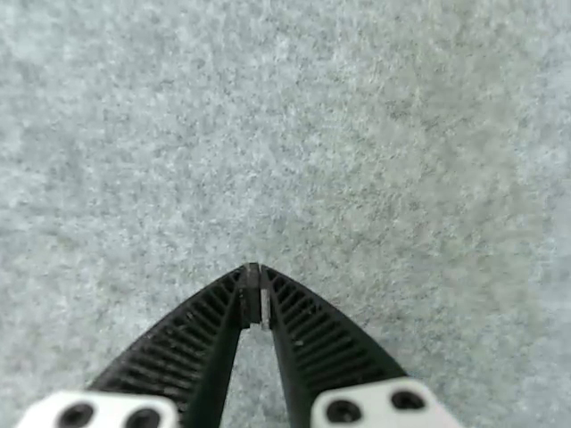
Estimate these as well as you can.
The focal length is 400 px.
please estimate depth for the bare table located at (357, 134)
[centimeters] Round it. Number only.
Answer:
13
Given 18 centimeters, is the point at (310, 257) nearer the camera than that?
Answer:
Yes
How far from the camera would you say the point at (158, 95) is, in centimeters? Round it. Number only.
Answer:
12
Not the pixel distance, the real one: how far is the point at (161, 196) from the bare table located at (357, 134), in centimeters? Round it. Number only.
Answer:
6
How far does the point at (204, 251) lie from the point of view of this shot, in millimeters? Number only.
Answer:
126
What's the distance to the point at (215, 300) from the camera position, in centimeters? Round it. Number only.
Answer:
11
